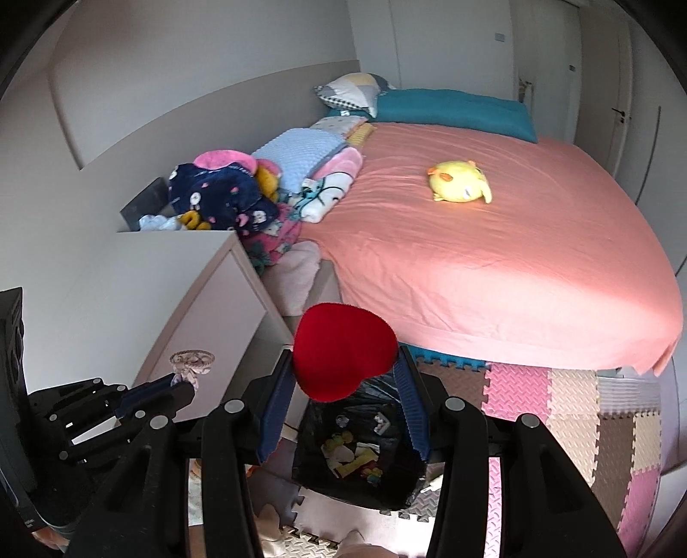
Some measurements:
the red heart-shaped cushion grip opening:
4.5 centimetres
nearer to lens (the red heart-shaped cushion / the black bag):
the red heart-shaped cushion
